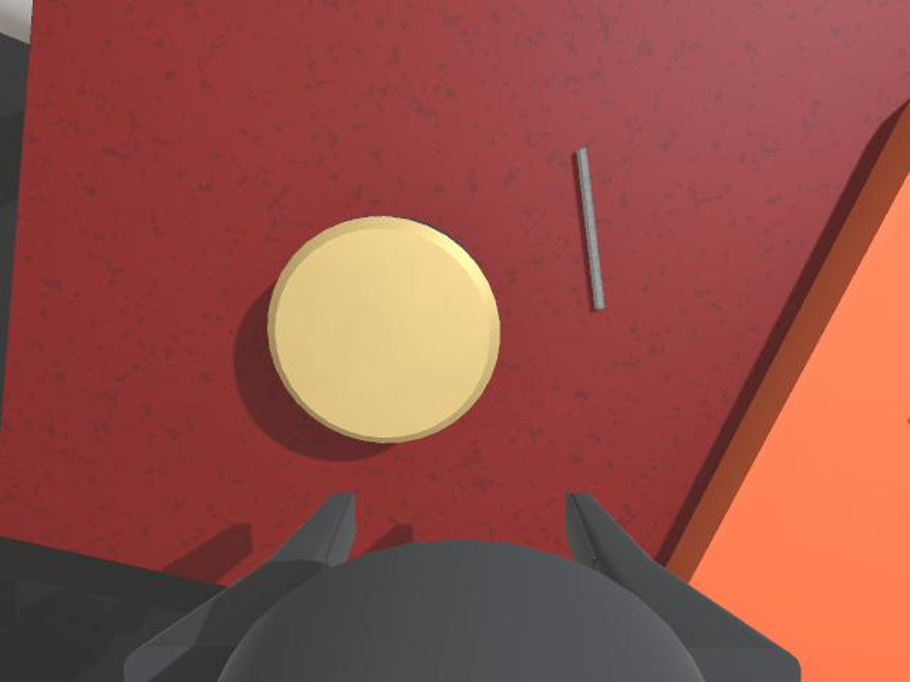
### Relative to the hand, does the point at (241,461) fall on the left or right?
left

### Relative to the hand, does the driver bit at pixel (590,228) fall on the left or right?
right

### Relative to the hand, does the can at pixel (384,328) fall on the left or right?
left

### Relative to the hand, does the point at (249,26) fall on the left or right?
left

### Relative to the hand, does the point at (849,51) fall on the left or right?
right

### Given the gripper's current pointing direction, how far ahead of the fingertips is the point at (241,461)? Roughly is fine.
7 cm

